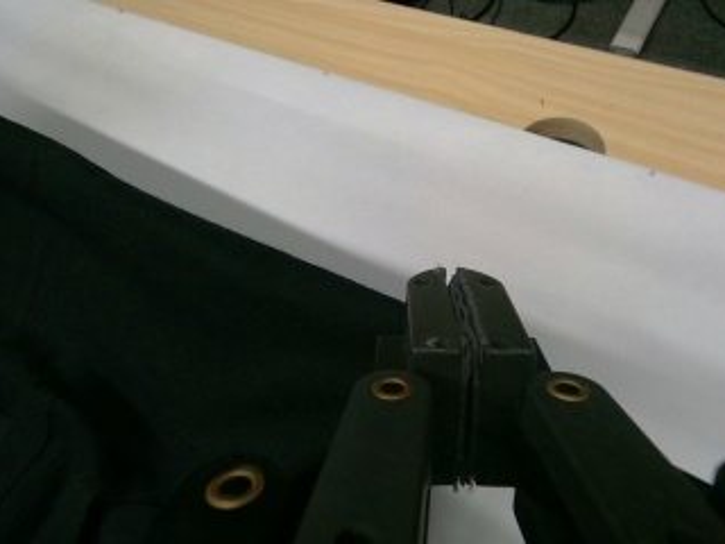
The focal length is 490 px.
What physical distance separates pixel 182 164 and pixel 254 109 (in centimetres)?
5.5

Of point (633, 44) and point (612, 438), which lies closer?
point (612, 438)

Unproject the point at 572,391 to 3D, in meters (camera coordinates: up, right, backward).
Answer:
(-0.018, 0.031, -0.071)

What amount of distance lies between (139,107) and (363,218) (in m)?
0.186

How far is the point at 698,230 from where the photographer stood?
8.20 inches

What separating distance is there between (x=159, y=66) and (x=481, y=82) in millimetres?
221

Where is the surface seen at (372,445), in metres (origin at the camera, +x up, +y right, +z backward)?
(-0.021, 0.001, -0.061)

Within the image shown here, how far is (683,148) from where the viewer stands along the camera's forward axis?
0.254 m

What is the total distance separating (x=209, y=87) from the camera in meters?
0.329

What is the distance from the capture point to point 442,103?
308 millimetres

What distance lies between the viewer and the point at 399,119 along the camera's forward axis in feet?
0.917

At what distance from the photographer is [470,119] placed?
26.8 cm

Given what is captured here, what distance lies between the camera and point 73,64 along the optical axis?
1.229ft

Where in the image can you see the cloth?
(91, 259)

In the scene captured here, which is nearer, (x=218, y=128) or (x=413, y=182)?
(x=413, y=182)

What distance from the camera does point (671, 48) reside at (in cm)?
113.7

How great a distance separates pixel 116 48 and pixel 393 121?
0.231 meters

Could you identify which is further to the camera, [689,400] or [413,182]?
[413,182]
